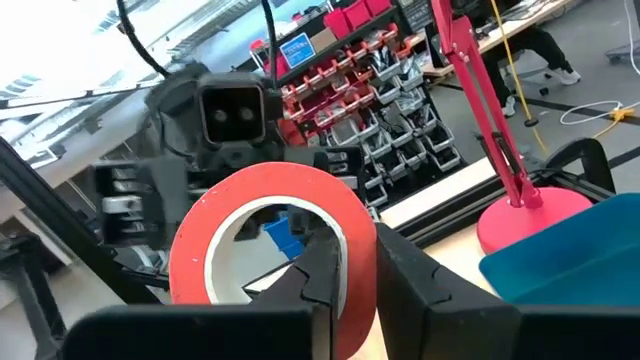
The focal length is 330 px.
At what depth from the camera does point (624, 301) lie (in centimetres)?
32.9

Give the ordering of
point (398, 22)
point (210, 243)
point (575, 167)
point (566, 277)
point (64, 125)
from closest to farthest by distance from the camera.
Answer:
point (210, 243) → point (566, 277) → point (575, 167) → point (398, 22) → point (64, 125)

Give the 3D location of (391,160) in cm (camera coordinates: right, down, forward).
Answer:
(51.2, -14.9, 235.8)

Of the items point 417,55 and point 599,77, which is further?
point 599,77

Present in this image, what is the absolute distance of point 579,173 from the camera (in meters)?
0.519

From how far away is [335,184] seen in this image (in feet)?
0.328

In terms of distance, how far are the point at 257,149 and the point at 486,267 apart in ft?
1.018

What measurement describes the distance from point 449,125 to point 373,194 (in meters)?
1.269

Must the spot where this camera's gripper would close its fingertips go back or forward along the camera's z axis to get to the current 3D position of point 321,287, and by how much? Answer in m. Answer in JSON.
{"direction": "back", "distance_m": 0.045}

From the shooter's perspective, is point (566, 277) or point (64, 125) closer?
point (566, 277)

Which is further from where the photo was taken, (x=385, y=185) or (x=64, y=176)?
(x=64, y=176)

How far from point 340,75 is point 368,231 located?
2.259m

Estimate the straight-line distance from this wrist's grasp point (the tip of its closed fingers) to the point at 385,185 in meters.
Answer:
2.318

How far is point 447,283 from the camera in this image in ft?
0.214

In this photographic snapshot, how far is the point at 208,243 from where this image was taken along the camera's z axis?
0.327 ft

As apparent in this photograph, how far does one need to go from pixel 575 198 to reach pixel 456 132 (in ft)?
8.578

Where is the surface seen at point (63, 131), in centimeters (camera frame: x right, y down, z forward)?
(-325.0, -62.5, 405.6)

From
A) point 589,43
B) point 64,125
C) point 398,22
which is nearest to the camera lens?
point 398,22

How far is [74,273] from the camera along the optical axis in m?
3.887

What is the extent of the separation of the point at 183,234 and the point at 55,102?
200.87 inches

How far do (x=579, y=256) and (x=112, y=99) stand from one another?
5.144 metres

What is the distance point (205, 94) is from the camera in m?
0.224

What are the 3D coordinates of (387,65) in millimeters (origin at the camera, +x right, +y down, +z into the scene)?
(444, -771, 2164)

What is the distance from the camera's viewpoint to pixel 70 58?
3.881 metres

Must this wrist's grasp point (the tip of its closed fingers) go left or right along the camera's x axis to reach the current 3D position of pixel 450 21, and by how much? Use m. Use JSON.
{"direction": "right", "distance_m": 0.133}

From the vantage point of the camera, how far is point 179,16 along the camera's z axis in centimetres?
410.3

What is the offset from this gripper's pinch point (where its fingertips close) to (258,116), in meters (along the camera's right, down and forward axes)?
(-0.056, -0.065, 0.125)
